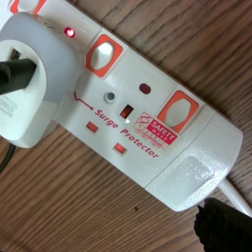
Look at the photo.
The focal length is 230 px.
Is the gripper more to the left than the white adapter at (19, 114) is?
nope
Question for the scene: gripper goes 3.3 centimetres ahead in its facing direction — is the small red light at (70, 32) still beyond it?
yep
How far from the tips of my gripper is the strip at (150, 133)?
approximately 6.1 centimetres
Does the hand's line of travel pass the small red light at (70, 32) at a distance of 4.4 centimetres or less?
nope
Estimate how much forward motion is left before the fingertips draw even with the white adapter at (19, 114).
approximately 3.4 centimetres
